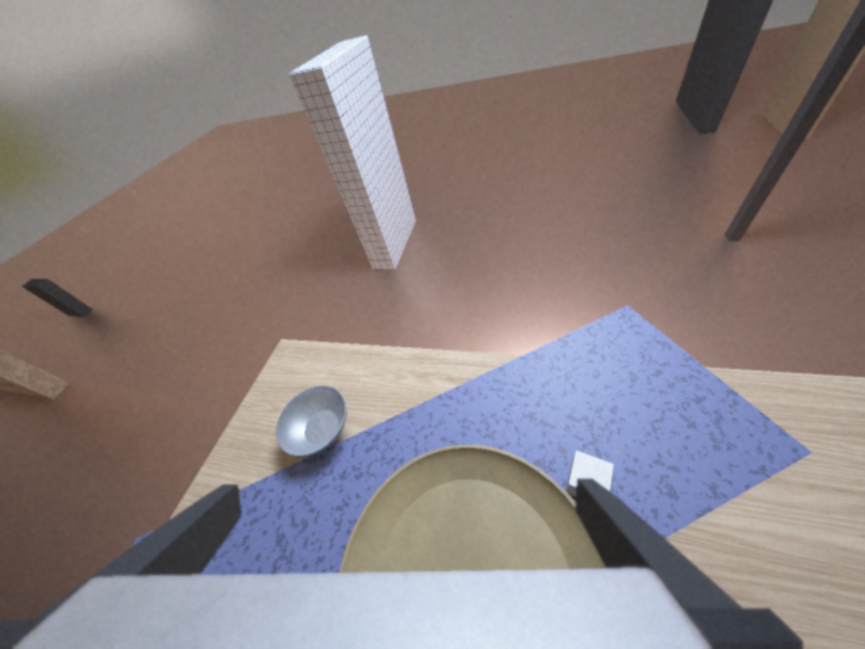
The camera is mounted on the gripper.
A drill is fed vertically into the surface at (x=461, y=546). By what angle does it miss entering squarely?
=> 0°.
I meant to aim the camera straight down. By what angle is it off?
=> 42°.
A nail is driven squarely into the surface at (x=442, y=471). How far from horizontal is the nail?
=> 59°.
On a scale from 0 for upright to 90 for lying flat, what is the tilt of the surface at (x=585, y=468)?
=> 90°.
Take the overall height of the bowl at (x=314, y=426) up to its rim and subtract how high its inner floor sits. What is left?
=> 0.027 metres.
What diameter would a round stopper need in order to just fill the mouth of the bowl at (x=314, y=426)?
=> 0.088 metres.
